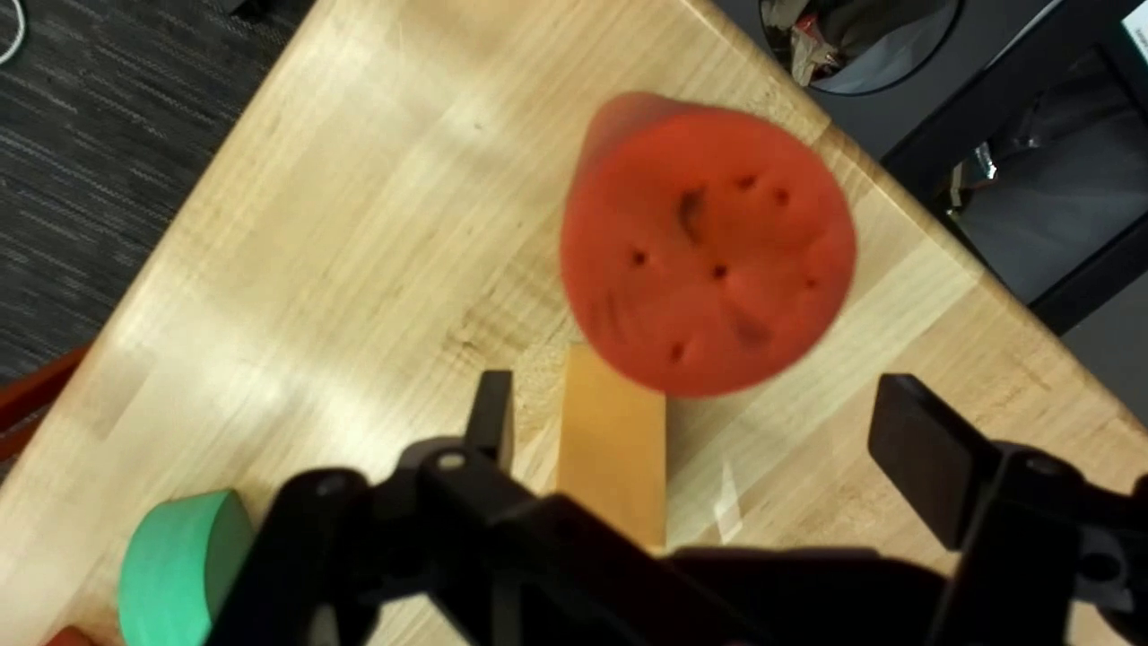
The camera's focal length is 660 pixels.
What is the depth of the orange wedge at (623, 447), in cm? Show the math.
Physical span ≈ 3.8 cm
Edges: (558, 446), (666, 448)
Apparent span = sqrt((666 - 558)^2 + (448 - 446)^2) = 108 px
Depth = focal length * physical span / apparent span = 660 * 3.8 / 108 = 23.2 cm
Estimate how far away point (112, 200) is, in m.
1.203
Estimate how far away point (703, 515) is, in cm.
27.2
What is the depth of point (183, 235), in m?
0.243
